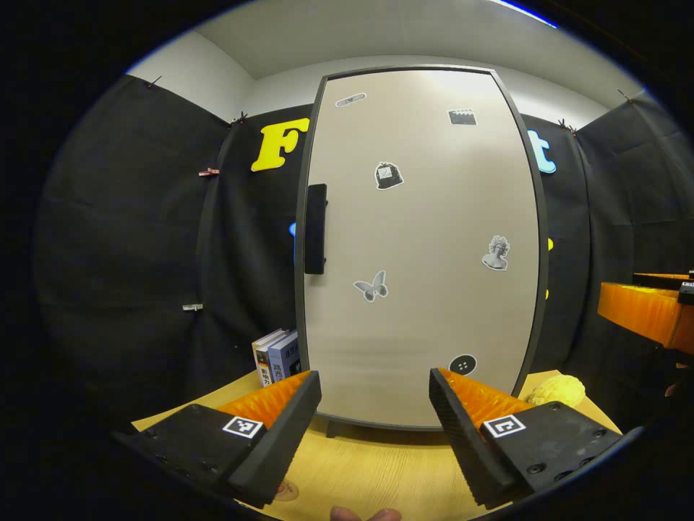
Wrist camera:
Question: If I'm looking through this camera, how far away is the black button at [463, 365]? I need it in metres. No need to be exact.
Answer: About 0.29 m.

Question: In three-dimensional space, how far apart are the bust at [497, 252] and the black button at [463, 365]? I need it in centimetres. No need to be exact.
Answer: About 20 cm.

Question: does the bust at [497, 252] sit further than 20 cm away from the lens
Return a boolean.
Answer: True

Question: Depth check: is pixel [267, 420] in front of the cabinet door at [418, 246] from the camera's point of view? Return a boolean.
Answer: True

